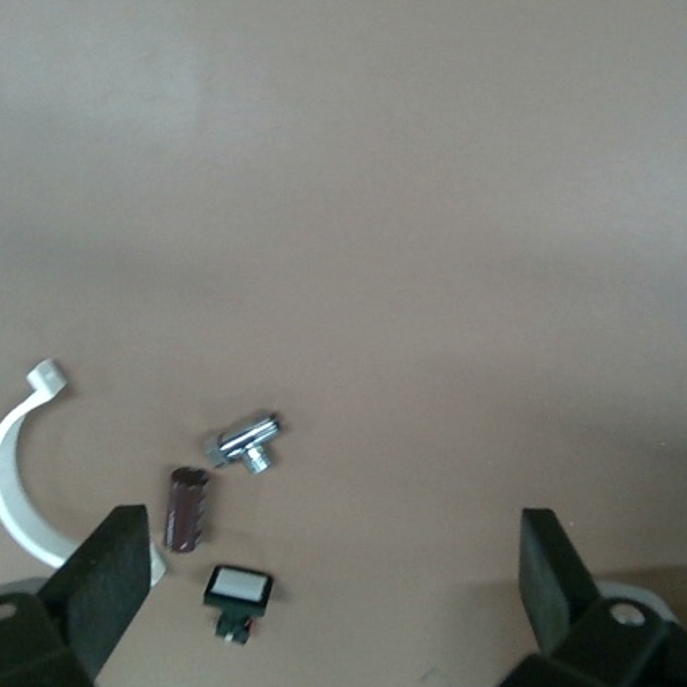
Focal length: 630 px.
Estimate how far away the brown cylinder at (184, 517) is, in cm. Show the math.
True size: about 6.7 cm
Endpoints: (180, 553), (191, 468)
Size in pixels = sqrt((191 - 180)^2 + (553 - 468)^2) = 86 px
Depth = focal length * true size / size in pixels = 630 * 6.7 / 86 = 49.1 cm
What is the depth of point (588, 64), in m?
0.434
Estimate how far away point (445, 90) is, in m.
0.441
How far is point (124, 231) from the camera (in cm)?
47.1
